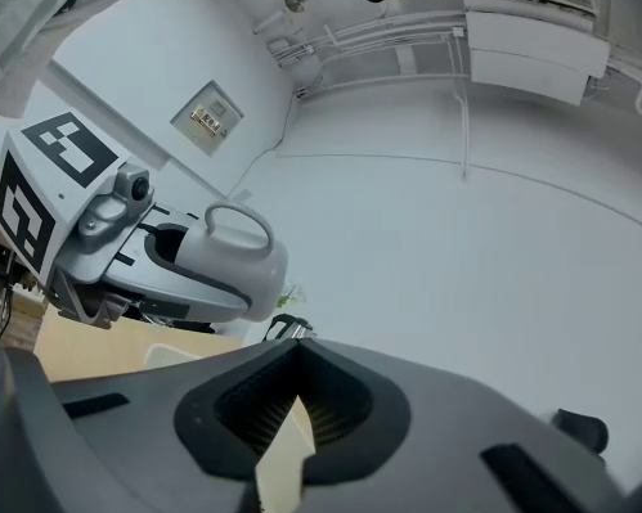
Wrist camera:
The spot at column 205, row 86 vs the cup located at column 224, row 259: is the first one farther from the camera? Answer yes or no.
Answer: yes
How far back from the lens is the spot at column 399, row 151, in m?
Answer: About 1.23 m.
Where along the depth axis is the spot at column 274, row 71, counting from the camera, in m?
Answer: Roughly 1.57 m.
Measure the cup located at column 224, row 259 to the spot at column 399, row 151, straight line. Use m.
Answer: It comes to 1.46 m.
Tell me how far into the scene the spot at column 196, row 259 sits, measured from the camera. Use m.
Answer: Depth: 0.13 m.
